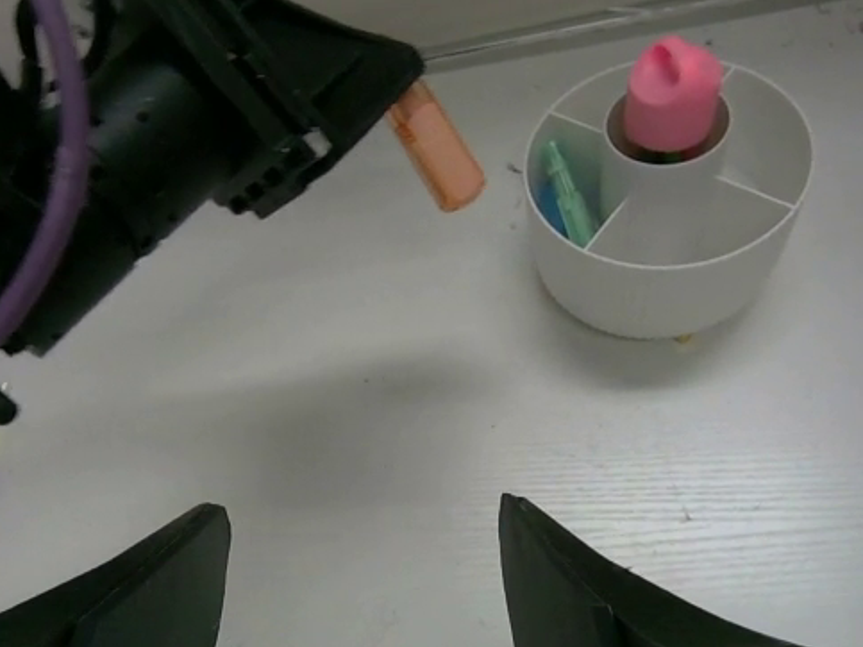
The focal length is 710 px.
> The gripper tips — how far from the green pen near x=581, y=222? [cm]
31.1
> How much lateral travel brings the tool tip in line with the pink cap near x=676, y=77? [cm] Use signs: + is right.
13.8
> What's the distance to the pink cap near x=676, y=77 from the camera position? [cm]
32.0
